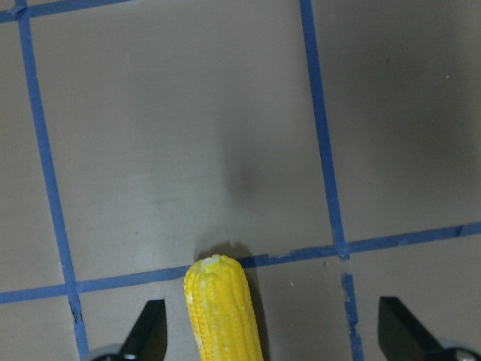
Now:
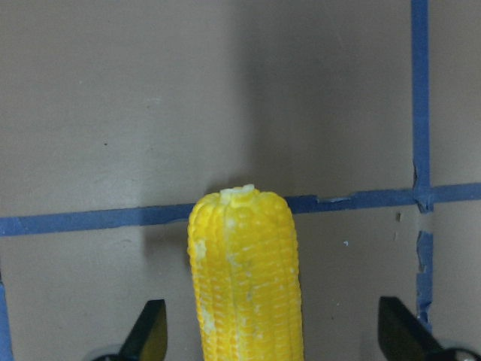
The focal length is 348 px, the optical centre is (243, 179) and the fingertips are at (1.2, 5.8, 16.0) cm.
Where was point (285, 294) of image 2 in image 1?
[239, 323]
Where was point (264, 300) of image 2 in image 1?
[226, 327]
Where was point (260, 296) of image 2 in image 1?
[223, 324]
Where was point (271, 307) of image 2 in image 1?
[232, 330]
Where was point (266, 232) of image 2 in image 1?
[224, 287]
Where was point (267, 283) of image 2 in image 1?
[227, 317]
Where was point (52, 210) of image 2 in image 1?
[108, 275]
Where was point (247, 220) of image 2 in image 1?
[212, 281]
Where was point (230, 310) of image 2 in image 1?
[208, 334]
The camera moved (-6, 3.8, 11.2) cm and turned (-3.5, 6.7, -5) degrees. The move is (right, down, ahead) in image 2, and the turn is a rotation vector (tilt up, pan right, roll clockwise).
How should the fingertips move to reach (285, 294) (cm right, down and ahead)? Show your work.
Match in image 1: (239, 323)
Lens distortion: small
With the camera's turn undone = (239, 323) rotated by (3.5, -6.7, 5) degrees = (187, 297)
Parallax in x = 187 − 285 = -98 px
Pixels from centre = 187 − 243 = -56 px
Depth = (focal length × move right − pixels from centre × move ahead) ÷ parallax = (348 × (-6) − (-56) × 11.2) ÷ (-98) = (-2088 − (-627.2)) ÷ (-98) = -1460.8 ÷ (-98) = 14.9 cm
Right of the camera = (x − centre x) × depth ÷ focal length = (285 − 243) × 14.9 ÷ 348 = 1.8 cm
Down from the camera = (y − centre y) × depth ÷ focal length = (294 − 179) × 14.9 ÷ 348 = 4.9 cm
Offset = (right, down, depth) − fingertips = (1.8, 4.9, 14.9) − (1.2, 5.8, 16.0) = (0.6, -0.9, -1.1) cm
Would the fingertips close on that exact spot? maybe
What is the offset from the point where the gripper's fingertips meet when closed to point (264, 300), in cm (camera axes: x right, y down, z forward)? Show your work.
Match in image 1: (226, 327)
Lens distortion: small
With the camera's turn undone = (226, 327) rotated by (3.5, -6.7, 5) degrees = (174, 301)
Parallax in x = 174 − 264 = -90 px
Pixels from centre = 174 − 243 = -69 px
Depth = (focal length × move right − pixels from centre × move ahead) ÷ parallax = (348 × (-6) − (-69) × 11.2) ÷ (-90) = (-2088 − (-772.8)) ÷ (-90) = -1315.2 ÷ (-90) = 14.6 cm
Right of the camera = (x − centre x) × depth ÷ focal length = (264 − 243) × 14.6 ÷ 348 = 0.9 cm
Down from the camera = (y − centre y) × depth ÷ focal length = (300 − 179) × 14.6 ÷ 348 = 5.1 cm
Offset = (right, down, depth) − fingertips = (0.9, 5.1, 14.6) − (1.2, 5.8, 16.0) = (-0.3, -0.7, -1.4) cm
Would the fingertips close on that exact spot? yes
